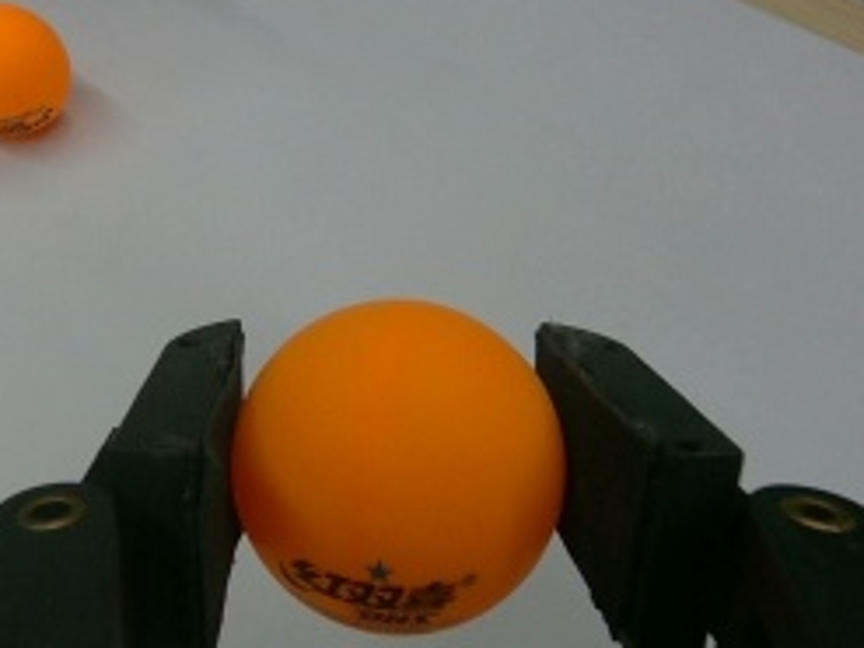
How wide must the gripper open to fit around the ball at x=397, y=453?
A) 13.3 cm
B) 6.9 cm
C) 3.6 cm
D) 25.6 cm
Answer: C)
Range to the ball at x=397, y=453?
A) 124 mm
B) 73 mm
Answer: B)
